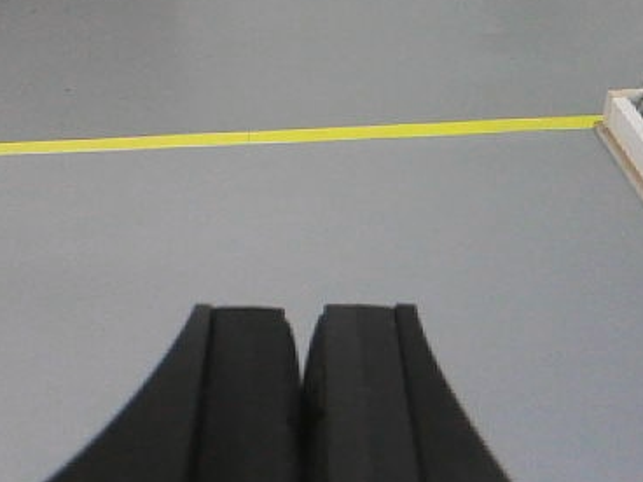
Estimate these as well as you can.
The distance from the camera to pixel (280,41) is 88.8 in.
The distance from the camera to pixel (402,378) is 4.7 in.
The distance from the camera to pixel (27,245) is 62.4 in.
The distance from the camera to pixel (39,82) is 82.7 in.
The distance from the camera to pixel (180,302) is 56.7 in.
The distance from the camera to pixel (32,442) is 48.6 in.
